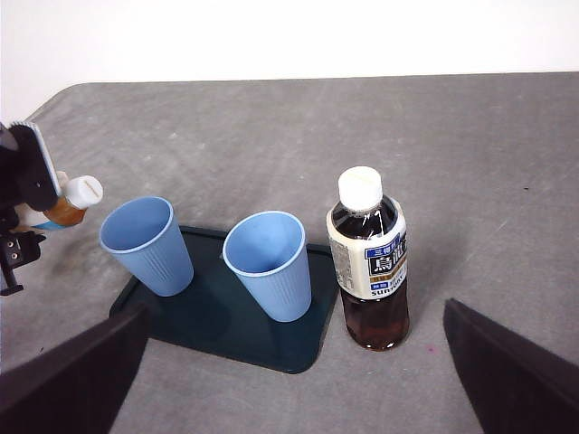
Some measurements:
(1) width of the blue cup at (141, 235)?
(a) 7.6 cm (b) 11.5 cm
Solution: (a) 7.6 cm
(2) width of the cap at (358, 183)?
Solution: 2.9 cm
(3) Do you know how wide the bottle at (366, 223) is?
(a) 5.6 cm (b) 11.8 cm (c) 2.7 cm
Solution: (a) 5.6 cm
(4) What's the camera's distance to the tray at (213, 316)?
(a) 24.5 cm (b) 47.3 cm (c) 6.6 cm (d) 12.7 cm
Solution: (b) 47.3 cm
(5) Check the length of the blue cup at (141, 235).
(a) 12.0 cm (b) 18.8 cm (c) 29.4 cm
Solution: (a) 12.0 cm
